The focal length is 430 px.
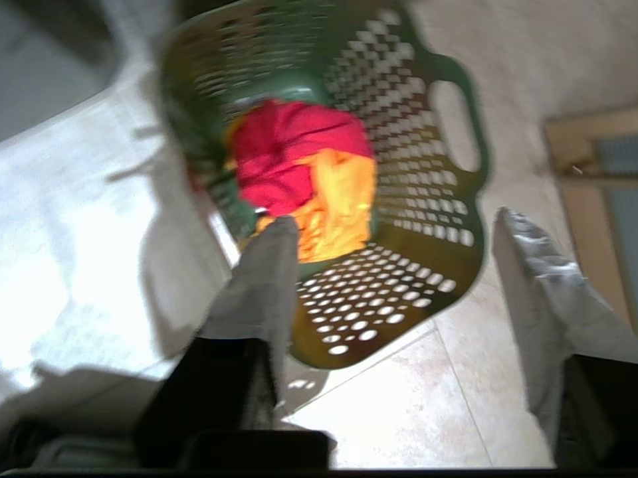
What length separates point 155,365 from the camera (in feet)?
2.327

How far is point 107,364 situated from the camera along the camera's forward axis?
27.43 inches

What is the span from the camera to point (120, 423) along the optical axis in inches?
27.65

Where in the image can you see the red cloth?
(293, 149)

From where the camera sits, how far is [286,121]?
2.071ft

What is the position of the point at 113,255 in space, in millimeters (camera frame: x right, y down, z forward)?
(-313, 26, 686)

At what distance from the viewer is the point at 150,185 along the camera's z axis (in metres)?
0.690

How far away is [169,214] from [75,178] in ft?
0.457

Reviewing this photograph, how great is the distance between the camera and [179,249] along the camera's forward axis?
0.709 m

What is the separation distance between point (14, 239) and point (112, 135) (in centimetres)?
20.3

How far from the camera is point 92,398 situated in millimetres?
695

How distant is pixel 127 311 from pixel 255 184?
29.4 cm

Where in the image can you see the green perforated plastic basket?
(399, 279)

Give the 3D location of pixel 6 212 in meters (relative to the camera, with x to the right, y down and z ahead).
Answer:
(-0.443, -0.038, 0.648)

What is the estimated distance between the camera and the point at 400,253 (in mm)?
670

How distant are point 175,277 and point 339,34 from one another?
1.464ft
